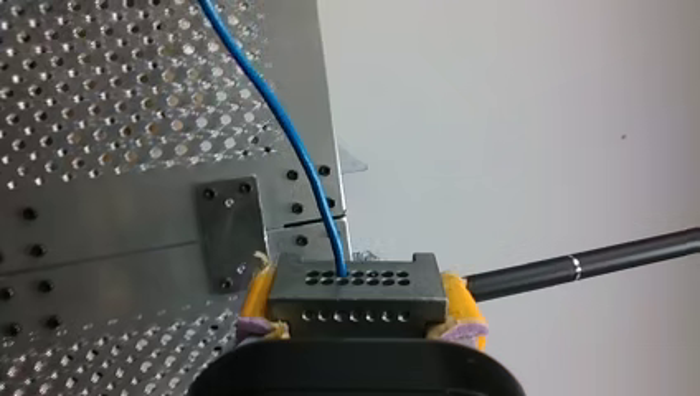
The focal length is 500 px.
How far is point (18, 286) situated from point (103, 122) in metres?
0.148

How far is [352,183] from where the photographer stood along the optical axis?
0.561 m

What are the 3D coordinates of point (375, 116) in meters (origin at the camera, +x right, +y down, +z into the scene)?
(0.030, -0.120, 0.623)

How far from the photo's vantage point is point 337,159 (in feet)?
1.483

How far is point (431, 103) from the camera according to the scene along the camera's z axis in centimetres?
66.3

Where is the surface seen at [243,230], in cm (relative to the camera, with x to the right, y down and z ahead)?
(-9.5, 1.6, 43.4)

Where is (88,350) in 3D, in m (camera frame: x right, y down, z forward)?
(-0.222, 0.117, 0.420)

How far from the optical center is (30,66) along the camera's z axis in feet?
1.282

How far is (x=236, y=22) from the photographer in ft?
1.374

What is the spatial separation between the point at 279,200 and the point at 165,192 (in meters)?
0.096

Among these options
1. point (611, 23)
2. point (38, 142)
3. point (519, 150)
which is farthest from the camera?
point (611, 23)

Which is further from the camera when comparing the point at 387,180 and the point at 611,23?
the point at 611,23

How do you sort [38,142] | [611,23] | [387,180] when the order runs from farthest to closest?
[611,23] → [387,180] → [38,142]

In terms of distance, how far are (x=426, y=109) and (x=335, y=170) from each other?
0.260m

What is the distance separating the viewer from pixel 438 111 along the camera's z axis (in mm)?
670

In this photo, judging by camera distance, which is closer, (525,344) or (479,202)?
(525,344)

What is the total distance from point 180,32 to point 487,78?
44.5cm

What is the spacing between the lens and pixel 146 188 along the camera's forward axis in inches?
16.41

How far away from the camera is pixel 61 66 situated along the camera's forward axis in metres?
0.393

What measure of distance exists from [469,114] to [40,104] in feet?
1.672

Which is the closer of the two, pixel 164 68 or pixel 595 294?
pixel 164 68

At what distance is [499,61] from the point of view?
0.725 meters

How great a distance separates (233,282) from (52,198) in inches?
6.27
